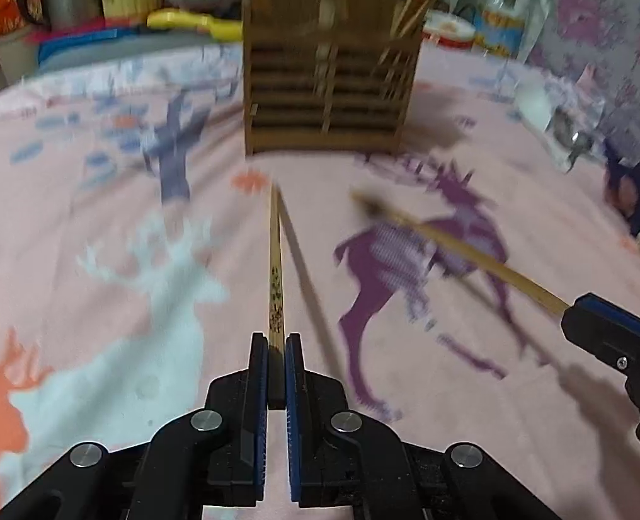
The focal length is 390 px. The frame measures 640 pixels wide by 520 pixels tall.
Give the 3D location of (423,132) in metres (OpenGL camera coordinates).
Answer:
(0.109, 0.129, -0.376)

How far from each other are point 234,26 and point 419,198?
18.41 inches

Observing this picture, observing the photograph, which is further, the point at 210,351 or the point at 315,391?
the point at 210,351

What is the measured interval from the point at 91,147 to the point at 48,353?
0.717 ft

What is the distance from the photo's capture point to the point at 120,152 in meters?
0.299

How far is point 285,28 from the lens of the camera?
0.828ft

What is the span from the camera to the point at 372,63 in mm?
283

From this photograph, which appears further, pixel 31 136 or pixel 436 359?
pixel 31 136

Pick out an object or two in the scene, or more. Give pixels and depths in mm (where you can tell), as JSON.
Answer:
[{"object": "bamboo chopstick", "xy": [274, 266]}, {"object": "pink deer-print cloth", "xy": [22, 261], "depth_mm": 207}, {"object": "slatted wooden utensil holder", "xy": [332, 71], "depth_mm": 283}]

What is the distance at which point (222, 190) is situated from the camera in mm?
281

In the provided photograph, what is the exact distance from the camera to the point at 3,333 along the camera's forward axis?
16.9 cm

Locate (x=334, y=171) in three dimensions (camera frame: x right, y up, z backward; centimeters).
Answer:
(1.3, 7.4, -31.8)

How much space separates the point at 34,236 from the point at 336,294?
218mm

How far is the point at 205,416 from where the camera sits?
0.257 ft

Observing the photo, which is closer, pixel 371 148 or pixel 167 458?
pixel 167 458

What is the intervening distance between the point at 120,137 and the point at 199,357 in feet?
0.810

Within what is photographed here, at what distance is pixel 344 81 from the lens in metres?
0.291

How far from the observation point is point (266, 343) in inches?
4.49
